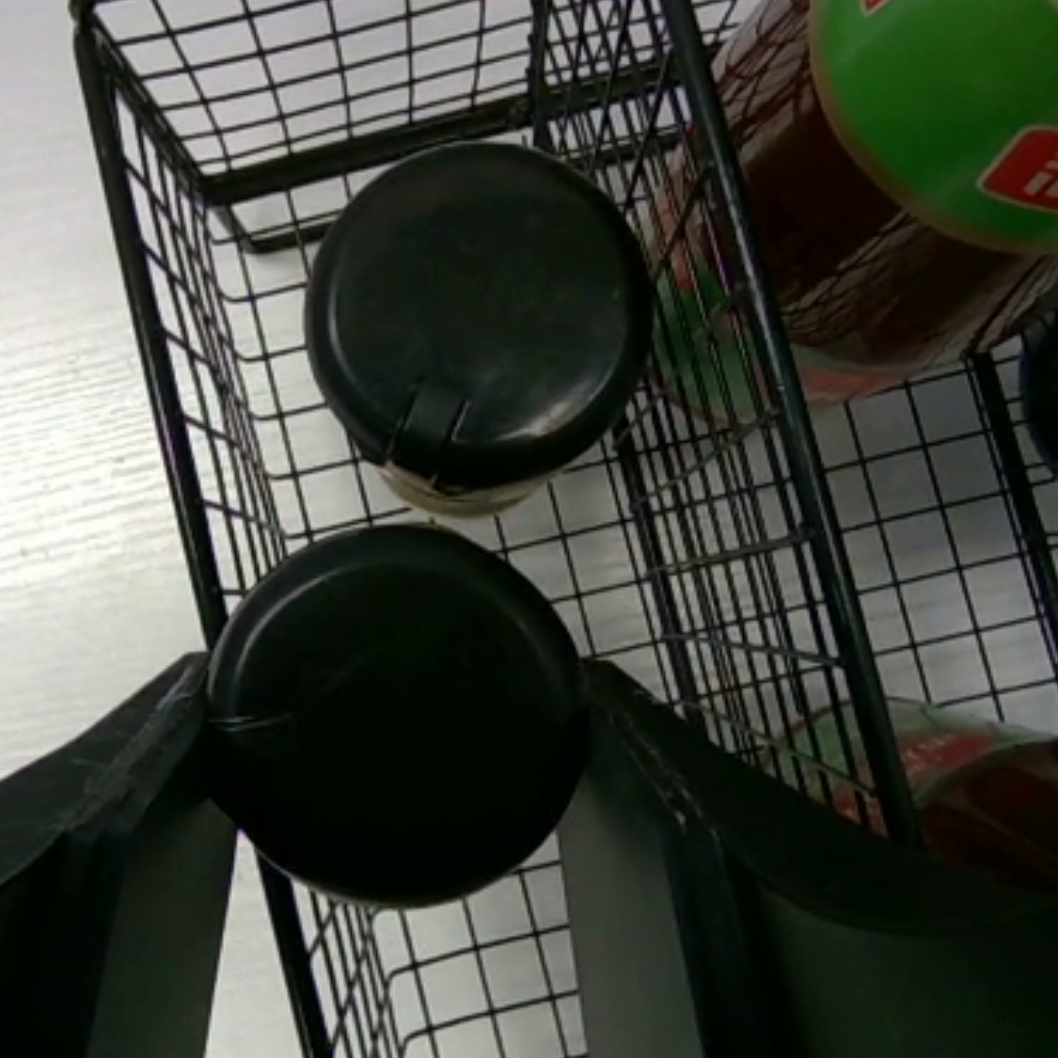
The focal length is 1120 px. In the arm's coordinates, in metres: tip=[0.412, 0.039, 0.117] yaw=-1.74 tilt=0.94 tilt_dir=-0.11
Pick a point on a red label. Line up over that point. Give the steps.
Red label: pixel (1053, 170)
Where the gripper would land: (393, 681)
Offset right in the picture ≈ 0.060 m
Offset up in the picture ≈ 0.045 m
Picture right, in the arm's axes = (cos(yaw), sin(yaw)) = (cos(-1.74), sin(-1.74)) = (-0.168, -0.986)
Picture up, in the arm's axes = (-sin(yaw), cos(yaw)) = (0.986, -0.168)
Move = offset right * picture right + offset up * picture up = 0.060 * (-0.168, -0.986) + 0.045 * (0.986, -0.168) = (0.034, -0.067) m
Goal = tip + move = (0.412, 0.039) + (0.034, -0.067) = (0.446, -0.028) m
Distance to move = sqrt(0.034^2 + (-0.067)^2) = 0.075 m
Lined up before moving (within 0.02 m)? 0.075 >= 0.02, so no
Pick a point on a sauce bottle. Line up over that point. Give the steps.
Sauce bottle: pixel (1019, 49)
Where the gripper would land: (393, 681)
Offset right in the picture ≈ 0.053 m
Offset up in the picture ≈ 0.051 m
Picture right, in the arm's axes = (cos(yaw), sin(yaw)) = (cos(-1.74), sin(-1.74)) = (-0.168, -0.986)
Picture up, in the arm's axes = (-sin(yaw), cos(yaw)) = (0.986, -0.168)
Move = offset right * picture right + offset up * picture up = 0.053 * (-0.168, -0.986) + 0.051 * (0.986, -0.168) = (0.041, -0.061) m
Goal = tip + move = (0.412, 0.039) + (0.041, -0.061) = (0.453, -0.022) m
Distance to move = sqrt(0.041^2 + (-0.061)^2) = 0.073 m
Lined up before moving (within 0.02 m)? 0.073 >= 0.02, so no
